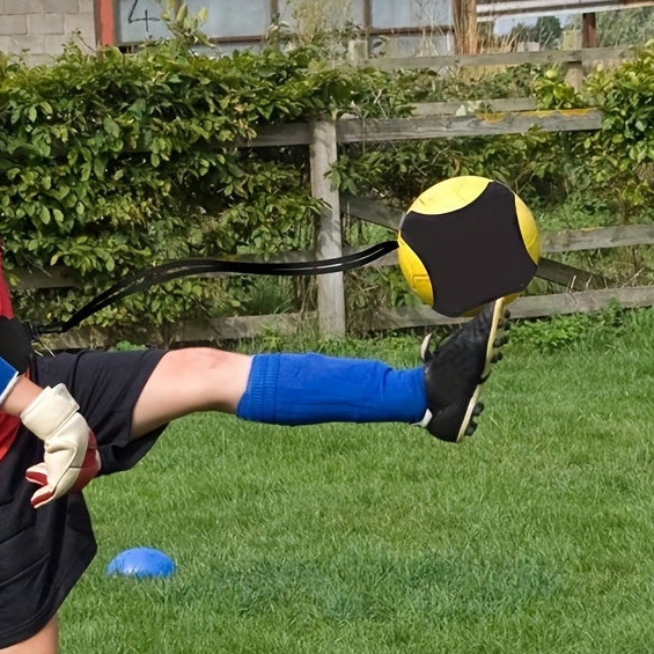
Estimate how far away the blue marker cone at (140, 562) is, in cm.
1191.4
